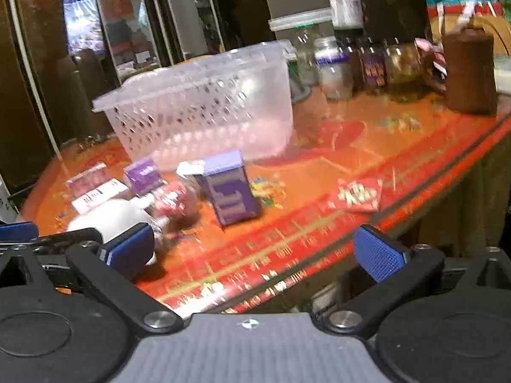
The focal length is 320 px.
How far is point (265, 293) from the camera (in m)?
0.21
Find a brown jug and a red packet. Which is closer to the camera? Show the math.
Brown jug: at (469, 89), depth ≈ 36.4 cm
Red packet: at (358, 196), depth ≈ 28.5 cm
Depths: 28.5 < 36.4
Answer: red packet
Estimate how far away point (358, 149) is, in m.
0.37
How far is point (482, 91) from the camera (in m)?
0.35
